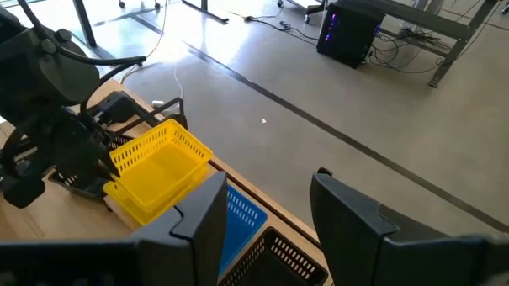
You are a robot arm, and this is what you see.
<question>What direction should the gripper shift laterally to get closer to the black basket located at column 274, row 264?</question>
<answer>right</answer>
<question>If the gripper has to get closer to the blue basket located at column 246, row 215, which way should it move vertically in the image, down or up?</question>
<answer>down</answer>
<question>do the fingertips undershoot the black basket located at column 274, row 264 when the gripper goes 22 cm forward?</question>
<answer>yes</answer>
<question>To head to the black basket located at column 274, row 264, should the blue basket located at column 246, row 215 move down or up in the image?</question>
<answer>down</answer>
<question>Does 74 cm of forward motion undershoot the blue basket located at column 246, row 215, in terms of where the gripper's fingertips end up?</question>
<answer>no</answer>
